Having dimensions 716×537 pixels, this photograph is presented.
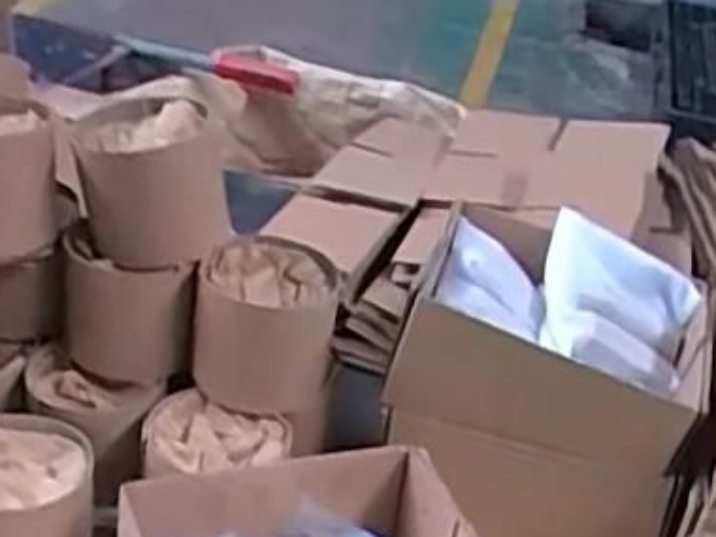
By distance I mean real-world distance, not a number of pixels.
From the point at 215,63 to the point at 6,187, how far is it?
94.8 cm

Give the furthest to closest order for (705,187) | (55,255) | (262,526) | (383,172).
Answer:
(383,172), (705,187), (55,255), (262,526)

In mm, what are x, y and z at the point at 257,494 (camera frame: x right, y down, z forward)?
(-58, 131, 627)

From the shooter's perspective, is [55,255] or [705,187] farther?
[705,187]

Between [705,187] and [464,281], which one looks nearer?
[464,281]

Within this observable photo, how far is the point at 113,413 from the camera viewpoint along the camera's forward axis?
693 mm

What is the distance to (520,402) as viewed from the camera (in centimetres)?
64.9

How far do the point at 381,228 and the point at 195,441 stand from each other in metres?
0.34

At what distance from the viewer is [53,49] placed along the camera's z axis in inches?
58.38

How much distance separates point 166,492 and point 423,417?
164 millimetres

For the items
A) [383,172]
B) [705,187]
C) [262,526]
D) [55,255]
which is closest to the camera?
[262,526]

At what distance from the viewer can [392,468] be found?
0.64 m

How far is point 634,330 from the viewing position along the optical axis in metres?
0.76

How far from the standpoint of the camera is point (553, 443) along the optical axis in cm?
65.9

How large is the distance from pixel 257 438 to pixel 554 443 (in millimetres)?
184

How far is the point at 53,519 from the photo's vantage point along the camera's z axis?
0.61 meters

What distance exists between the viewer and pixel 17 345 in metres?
0.75

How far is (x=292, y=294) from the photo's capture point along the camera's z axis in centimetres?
70.2

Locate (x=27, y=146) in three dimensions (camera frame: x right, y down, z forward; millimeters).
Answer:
(-200, -74, 648)

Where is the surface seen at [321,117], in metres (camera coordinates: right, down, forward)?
(-0.054, -0.222, 1.600)

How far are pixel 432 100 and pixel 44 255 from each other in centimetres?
90.8

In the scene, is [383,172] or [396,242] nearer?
[396,242]

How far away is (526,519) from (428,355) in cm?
12.8
